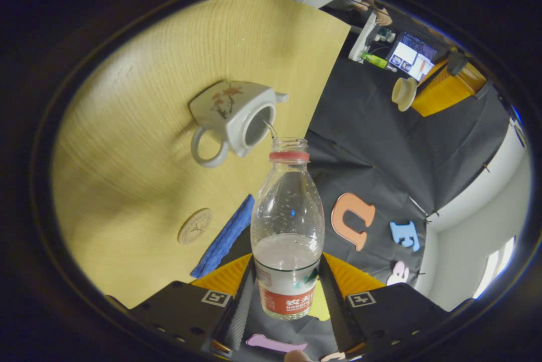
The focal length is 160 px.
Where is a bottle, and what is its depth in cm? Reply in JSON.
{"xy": [287, 217], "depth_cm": 10.8}
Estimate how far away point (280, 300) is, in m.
0.11
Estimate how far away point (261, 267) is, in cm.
11.0
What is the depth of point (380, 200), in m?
0.93
